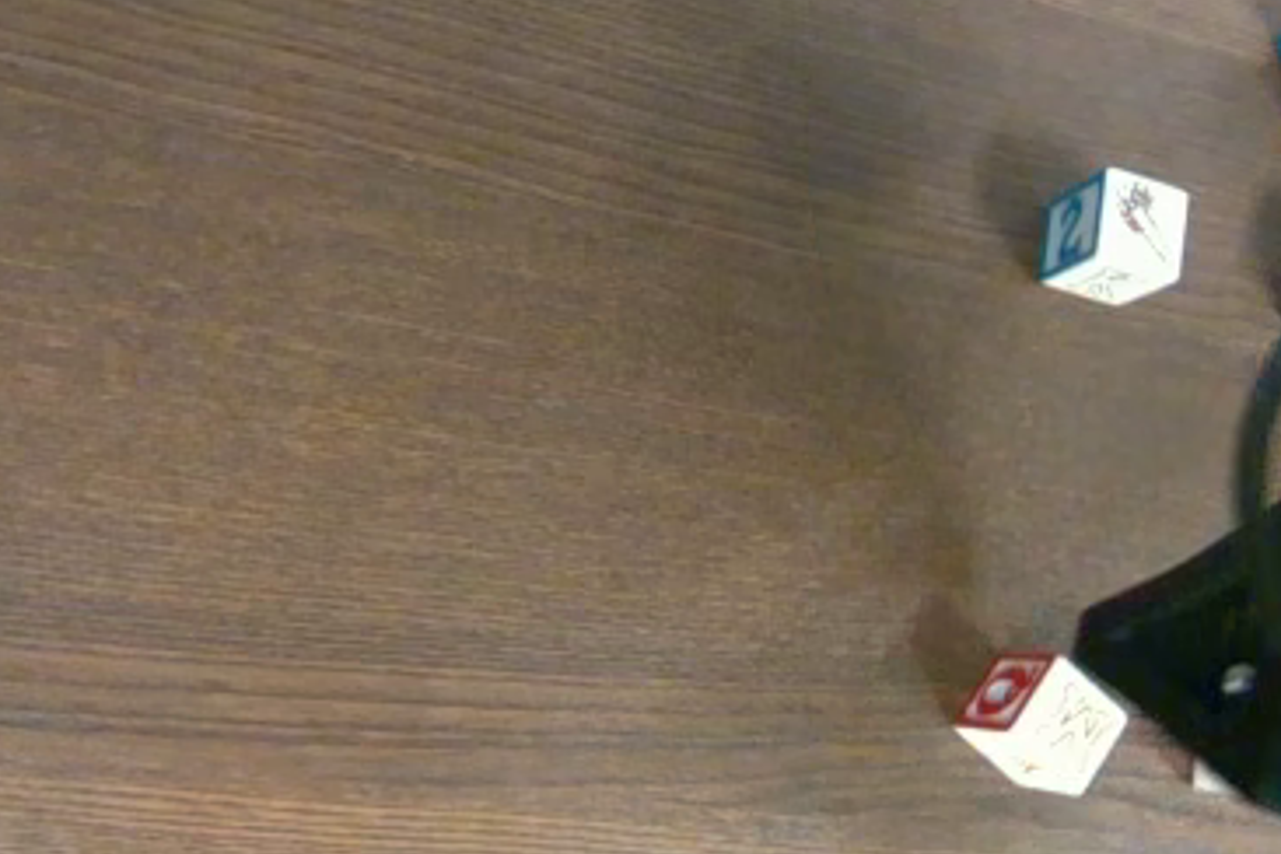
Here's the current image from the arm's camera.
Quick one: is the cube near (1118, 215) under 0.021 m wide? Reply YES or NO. NO.
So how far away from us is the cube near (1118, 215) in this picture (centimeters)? 34.8 cm.
